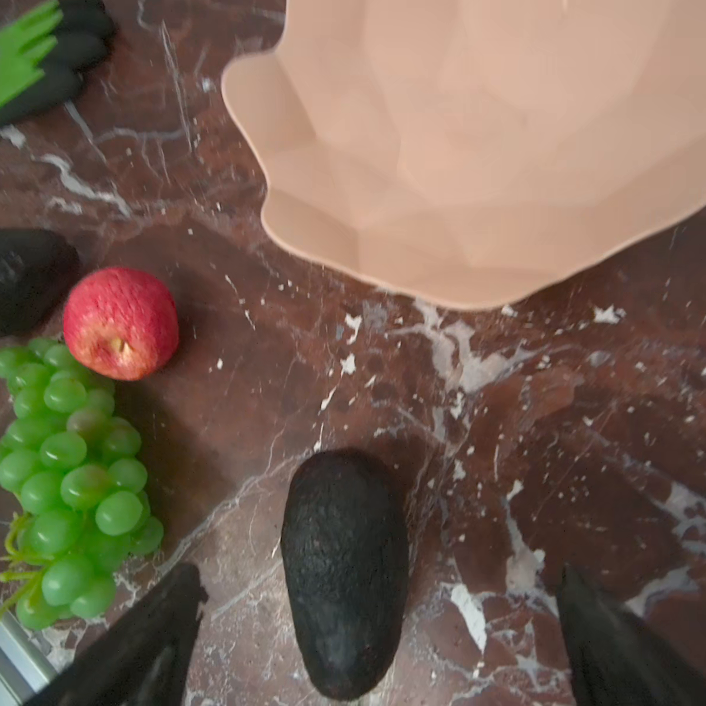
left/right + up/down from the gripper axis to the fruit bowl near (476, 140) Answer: 68 millimeters right; 88 millimeters up
